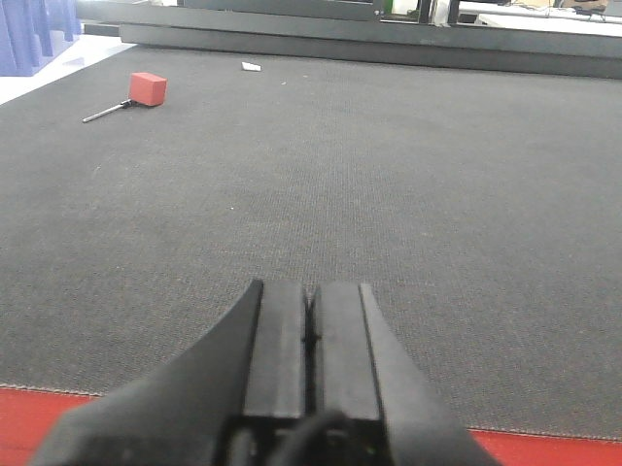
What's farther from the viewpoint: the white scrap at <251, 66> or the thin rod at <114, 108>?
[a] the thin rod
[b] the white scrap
b
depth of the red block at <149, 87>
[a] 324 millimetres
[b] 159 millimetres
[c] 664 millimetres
c
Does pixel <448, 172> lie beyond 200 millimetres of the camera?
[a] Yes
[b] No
a
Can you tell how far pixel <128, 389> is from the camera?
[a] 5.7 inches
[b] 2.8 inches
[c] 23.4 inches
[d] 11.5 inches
b
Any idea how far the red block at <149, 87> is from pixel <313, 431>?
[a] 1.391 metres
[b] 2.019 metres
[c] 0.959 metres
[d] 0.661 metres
d
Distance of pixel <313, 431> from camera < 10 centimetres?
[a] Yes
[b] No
a
